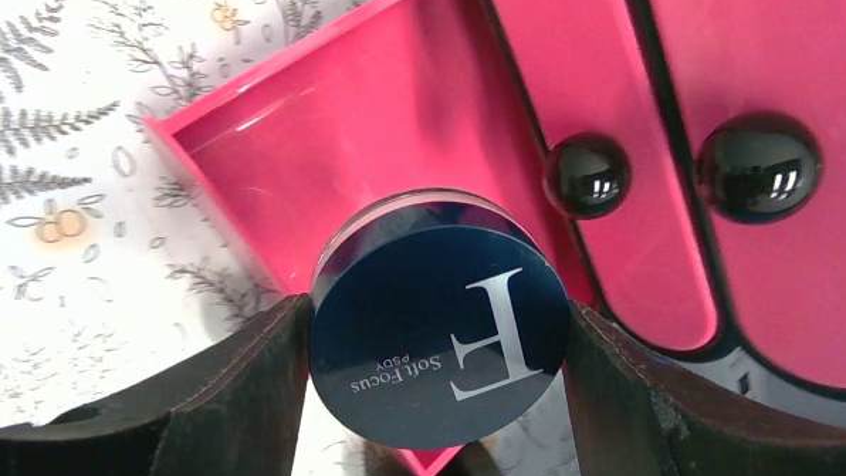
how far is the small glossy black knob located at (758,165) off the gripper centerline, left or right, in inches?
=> That's 3.3 in right.
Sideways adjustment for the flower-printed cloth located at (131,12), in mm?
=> 108 mm left, roughly.
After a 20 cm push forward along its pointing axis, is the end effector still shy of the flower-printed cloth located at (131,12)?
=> nope
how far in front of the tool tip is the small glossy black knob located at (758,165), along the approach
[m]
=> Approximately 0.026 m.
